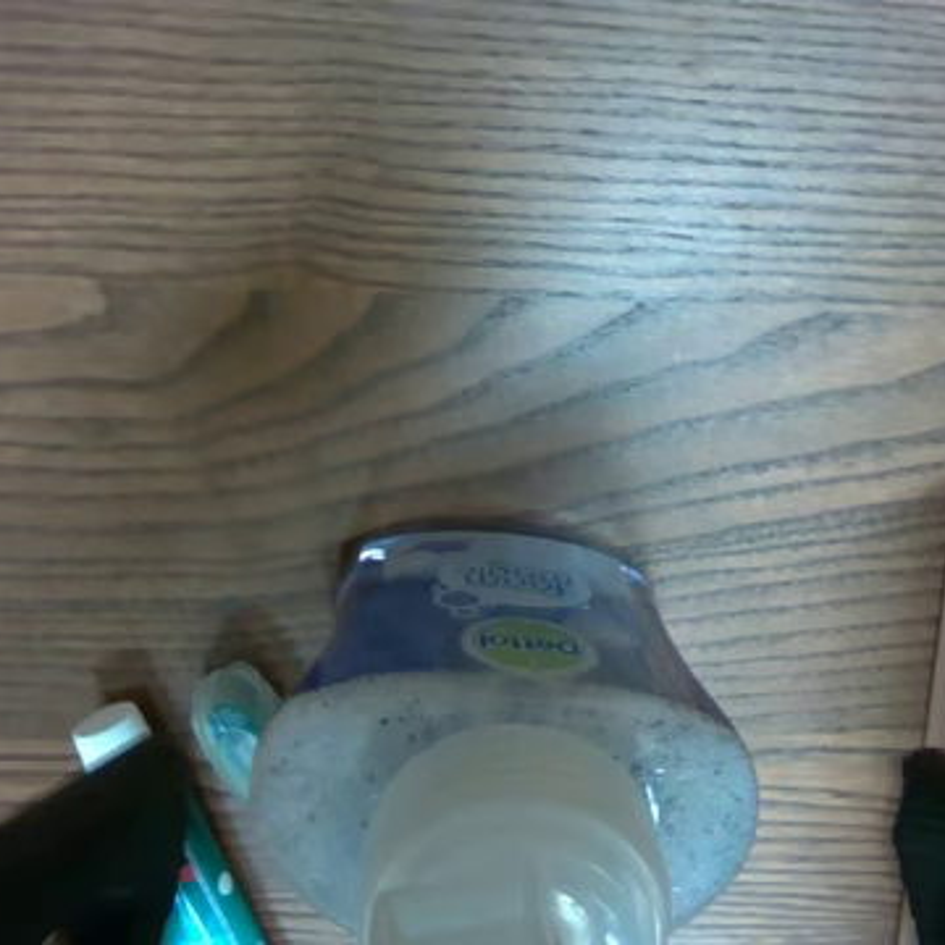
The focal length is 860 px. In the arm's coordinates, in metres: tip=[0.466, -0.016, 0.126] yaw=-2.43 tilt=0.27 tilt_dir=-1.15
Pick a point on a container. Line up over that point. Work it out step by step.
Container: at (502, 799)
Spot straight below the gripper: (522, 633)
Offset right in the image ~ -0.005 m
Offset up in the image ~ -0.012 m
Image right, in the arm's axes = (cos(yaw), sin(yaw)) = (cos(-2.43), sin(-2.43)) = (-0.757, -0.653)
Image up, in the arm's axes = (-sin(yaw), cos(yaw)) = (0.653, -0.757)
Move = offset right * image right + offset up * image up = -0.005 * (-0.757, -0.653) + (-0.012) * (0.653, -0.757) = (-0.004, 0.012) m
New position = tip + move = (0.466, -0.016) + (-0.004, 0.012) = (0.462, -0.004) m
Distance to move = sqrt((-0.004)**2 + 0.012**2) = 0.013 m
Lined up to begin with (within 0.02 m)? 0.013 < 0.02, so yes
